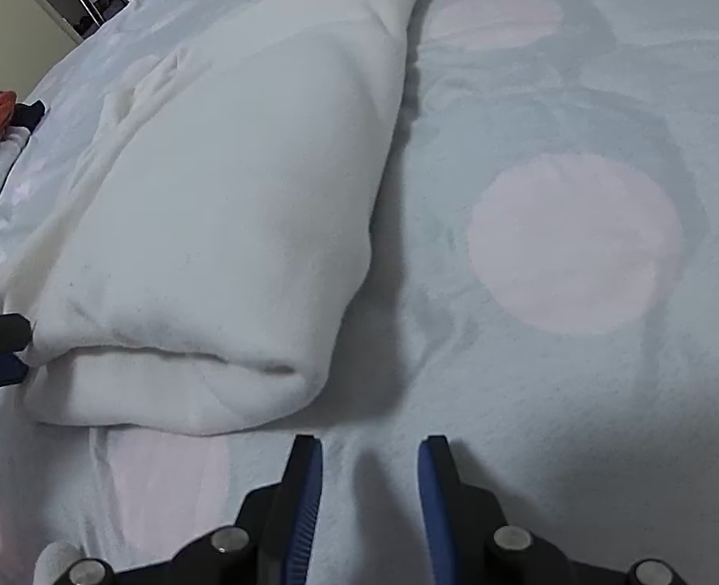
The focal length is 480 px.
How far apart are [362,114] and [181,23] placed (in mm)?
428

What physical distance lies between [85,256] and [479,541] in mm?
183

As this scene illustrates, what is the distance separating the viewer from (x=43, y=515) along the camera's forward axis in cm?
18.8

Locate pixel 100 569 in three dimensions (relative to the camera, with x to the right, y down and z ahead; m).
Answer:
(-0.045, 0.047, 0.063)

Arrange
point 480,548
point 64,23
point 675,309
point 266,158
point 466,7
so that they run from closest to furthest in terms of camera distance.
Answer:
point 480,548
point 675,309
point 266,158
point 466,7
point 64,23

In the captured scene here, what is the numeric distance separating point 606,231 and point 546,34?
0.121 m

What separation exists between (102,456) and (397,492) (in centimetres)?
14.3

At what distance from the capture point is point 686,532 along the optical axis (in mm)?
87

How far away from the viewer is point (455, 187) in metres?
0.169

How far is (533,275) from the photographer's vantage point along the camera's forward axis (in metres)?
0.140

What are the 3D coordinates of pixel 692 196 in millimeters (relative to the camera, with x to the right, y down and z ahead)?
(109, -33, 128)

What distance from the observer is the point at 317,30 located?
0.211m

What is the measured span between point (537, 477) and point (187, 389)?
12.4cm

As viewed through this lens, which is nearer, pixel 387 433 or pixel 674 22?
pixel 387 433

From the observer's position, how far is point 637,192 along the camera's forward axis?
0.137 metres

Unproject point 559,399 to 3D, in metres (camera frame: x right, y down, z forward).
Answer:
(0.054, 0.029, 0.119)

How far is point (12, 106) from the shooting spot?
50.5cm

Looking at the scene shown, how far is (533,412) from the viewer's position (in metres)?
0.121

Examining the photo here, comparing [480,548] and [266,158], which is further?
[266,158]

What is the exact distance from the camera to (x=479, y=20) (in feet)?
0.719

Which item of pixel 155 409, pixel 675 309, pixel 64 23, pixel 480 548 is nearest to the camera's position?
pixel 480 548

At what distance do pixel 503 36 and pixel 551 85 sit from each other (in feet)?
0.164

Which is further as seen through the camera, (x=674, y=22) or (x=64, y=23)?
(x=64, y=23)
